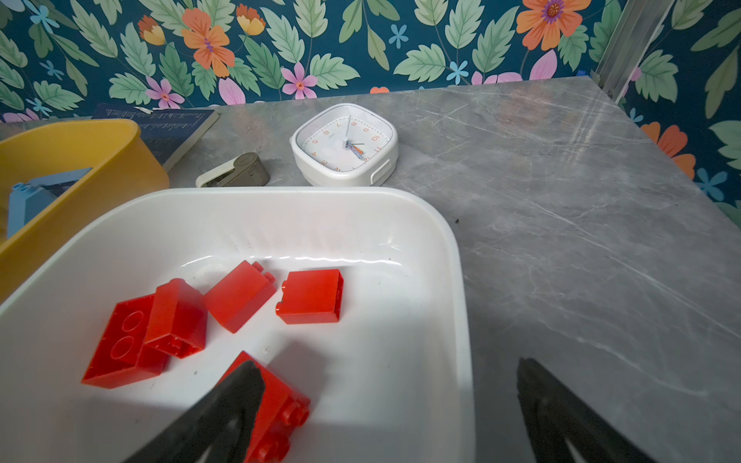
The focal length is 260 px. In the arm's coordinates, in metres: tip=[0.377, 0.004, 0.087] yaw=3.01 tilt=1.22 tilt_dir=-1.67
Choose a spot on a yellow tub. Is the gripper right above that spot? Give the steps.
Yellow tub: pixel (119, 153)
Where the gripper would land: (395, 414)
Gap right in the image ≈ -0.236 m
Gap up in the image ≈ 0.172 m
Image right, in the arm's axes = (cos(yaw), sin(yaw)) = (cos(3.01), sin(3.01)) = (-0.991, 0.131)
Image up, in the arm's axes = (-sin(yaw), cos(yaw)) = (-0.131, -0.991)
Move = gap right · image right + gap up · image up = -0.236 · (-0.991, 0.131) + 0.172 · (-0.131, -0.991) = (0.211, -0.201) m
New position = tip + move = (0.377, 0.004) + (0.211, -0.201) = (0.588, -0.197) m
Distance to move = √(0.211² + (-0.201)²) = 0.291 m
Lined up (within 0.02 m)? 0.291 ≥ 0.02, so no
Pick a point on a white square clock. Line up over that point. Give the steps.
White square clock: pixel (345, 143)
Where the gripper would land: (395, 414)
Gap right in the image ≈ -0.040 m
Gap up in the image ≈ 0.201 m
Image right, in the arm's axes = (cos(yaw), sin(yaw)) = (cos(3.01), sin(3.01)) = (-0.991, 0.131)
Image up, in the arm's axes = (-sin(yaw), cos(yaw)) = (-0.131, -0.991)
Move = gap right · image right + gap up · image up = -0.040 · (-0.991, 0.131) + 0.201 · (-0.131, -0.991) = (0.013, -0.204) m
New position = tip + move = (0.377, 0.004) + (0.013, -0.204) = (0.390, -0.200) m
Distance to move = √(0.013² + (-0.204)²) = 0.204 m
Already lined up (within 0.02 m)? 0.204 ≥ 0.02, so no
